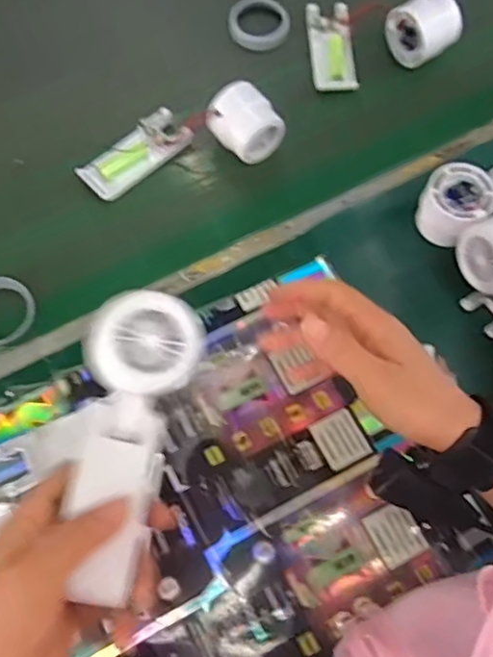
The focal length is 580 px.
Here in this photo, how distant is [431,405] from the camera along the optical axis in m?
0.34

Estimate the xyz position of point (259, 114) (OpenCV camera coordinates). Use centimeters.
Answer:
(1.2, -19.0, 52.2)

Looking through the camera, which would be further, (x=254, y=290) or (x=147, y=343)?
(x=254, y=290)

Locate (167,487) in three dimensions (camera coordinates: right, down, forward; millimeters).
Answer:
(-60, 120, 435)

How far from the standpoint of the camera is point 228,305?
484mm

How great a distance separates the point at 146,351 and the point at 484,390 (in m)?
0.29

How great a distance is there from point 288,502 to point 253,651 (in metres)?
0.10

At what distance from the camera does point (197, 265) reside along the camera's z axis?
0.51 m

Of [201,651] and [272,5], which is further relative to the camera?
[272,5]

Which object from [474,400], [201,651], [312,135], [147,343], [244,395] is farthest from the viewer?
[312,135]

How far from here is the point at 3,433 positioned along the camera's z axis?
44.1 centimetres

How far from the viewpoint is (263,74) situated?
59.9 cm

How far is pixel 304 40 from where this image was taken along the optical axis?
1.981 feet

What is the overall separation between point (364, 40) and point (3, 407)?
19.22 inches

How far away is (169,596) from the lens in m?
0.41

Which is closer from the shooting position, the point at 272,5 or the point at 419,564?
the point at 419,564

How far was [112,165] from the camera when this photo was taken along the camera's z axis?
1.745 ft

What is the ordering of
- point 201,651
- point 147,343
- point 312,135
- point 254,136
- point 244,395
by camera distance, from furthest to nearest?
point 312,135 → point 254,136 → point 244,395 → point 201,651 → point 147,343

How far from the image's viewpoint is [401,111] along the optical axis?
0.60m

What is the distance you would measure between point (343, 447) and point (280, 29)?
432mm

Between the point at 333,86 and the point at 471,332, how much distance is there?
27.6cm

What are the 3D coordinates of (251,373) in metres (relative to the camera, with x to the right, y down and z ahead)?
(0.004, 0.037, 0.469)

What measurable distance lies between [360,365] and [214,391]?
0.527ft
